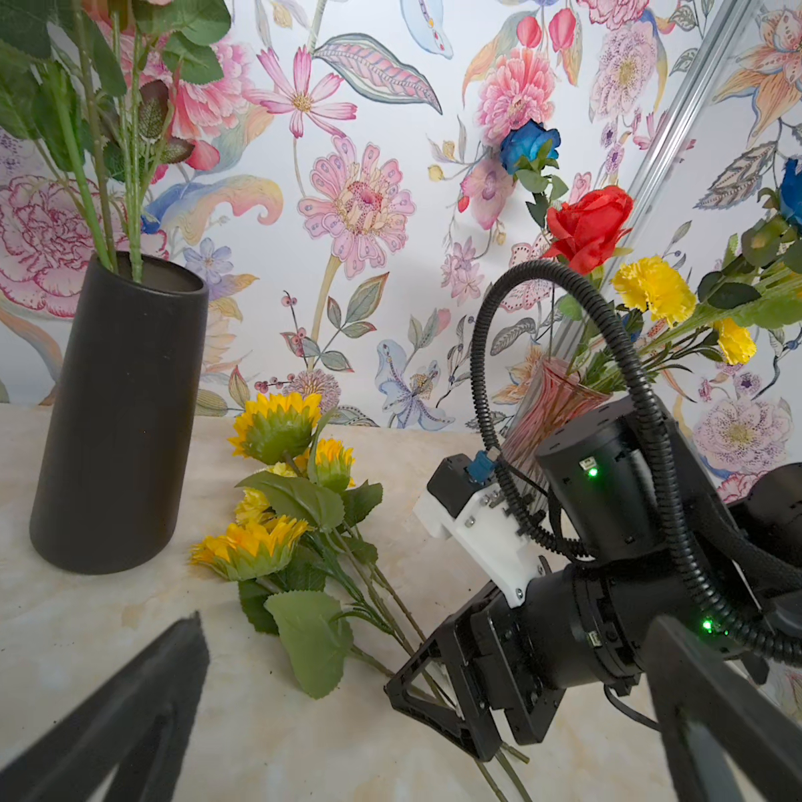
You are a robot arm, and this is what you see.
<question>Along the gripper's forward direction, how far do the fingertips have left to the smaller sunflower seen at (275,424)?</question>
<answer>310 mm</answer>
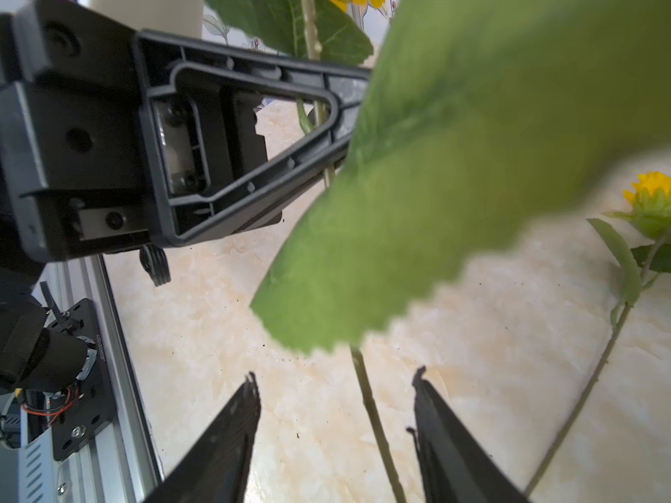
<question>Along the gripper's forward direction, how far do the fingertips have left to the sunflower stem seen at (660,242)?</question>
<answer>191 mm</answer>
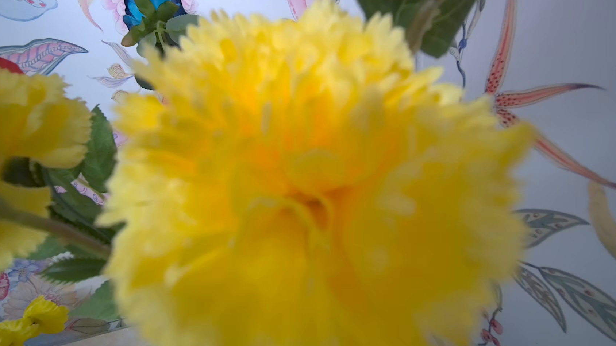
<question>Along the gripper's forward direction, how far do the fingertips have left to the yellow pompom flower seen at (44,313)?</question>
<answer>163 mm</answer>
